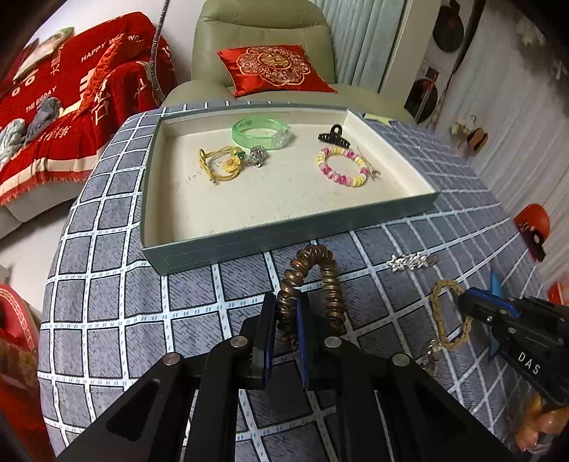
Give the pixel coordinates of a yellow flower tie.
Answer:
(222, 164)

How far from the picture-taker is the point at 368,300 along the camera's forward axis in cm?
15.2

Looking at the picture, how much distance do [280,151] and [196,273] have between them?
16.9 cm

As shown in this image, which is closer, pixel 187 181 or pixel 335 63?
pixel 187 181

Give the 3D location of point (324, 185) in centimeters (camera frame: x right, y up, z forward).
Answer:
(3.8, 5.9, 21.5)

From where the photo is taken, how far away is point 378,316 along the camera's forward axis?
5.71 inches

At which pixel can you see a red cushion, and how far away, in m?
(274, 69), 0.658 m

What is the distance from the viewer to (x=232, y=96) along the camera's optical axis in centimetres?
62.0

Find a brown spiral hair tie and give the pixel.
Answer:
(317, 281)

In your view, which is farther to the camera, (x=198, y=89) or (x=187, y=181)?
(x=198, y=89)

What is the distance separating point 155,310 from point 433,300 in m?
0.219

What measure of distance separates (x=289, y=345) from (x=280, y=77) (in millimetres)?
881

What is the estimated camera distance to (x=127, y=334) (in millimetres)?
110

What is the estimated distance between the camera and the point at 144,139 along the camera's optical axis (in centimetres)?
23.3

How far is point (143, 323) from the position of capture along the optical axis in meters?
0.116

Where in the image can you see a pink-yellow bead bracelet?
(341, 167)

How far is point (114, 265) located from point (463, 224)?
0.403 meters

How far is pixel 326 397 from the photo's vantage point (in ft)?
0.357

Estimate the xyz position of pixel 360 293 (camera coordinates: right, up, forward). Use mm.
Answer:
(55, -38, 154)

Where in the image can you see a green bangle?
[261, 132]

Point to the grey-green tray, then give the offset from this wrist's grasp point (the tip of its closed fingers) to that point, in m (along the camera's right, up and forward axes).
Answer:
[285,238], offset (-0.001, 0.038, 0.026)

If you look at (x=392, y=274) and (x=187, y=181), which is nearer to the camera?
(x=392, y=274)

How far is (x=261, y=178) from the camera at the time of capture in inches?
8.15
